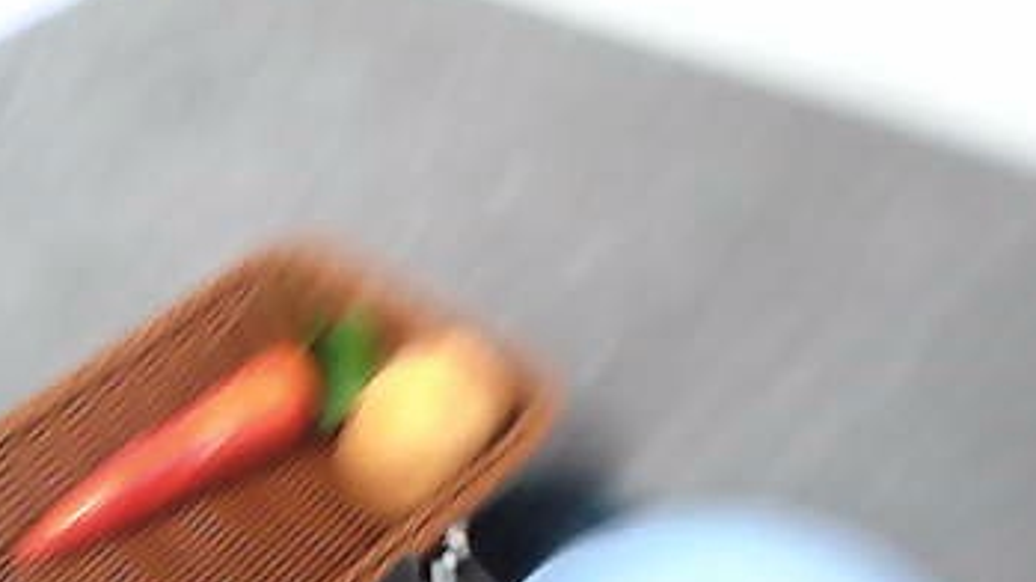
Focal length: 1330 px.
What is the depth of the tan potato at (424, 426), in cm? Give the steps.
Physical size ≈ 5.1 cm
Edges: (374, 376), (462, 464)
Apparent size = √((462 − 374)² + (464 − 376)²) = 124 px
Distance from the camera = focal length × physical size / apparent size = 1330 × 5.1 / 124 = 54.7 cm
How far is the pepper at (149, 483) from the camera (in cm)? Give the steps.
Physical size ≈ 15.2 cm
Edges: (29, 564), (316, 372)
Apparent size = √((316 − 29)² + (564 − 372)²) = 345 px
Distance from the camera = focal length × physical size / apparent size = 1330 × 15.2 / 345 = 58.6 cm
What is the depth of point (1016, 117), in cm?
77.4
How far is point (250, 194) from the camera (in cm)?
80.3
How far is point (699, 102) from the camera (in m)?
0.832
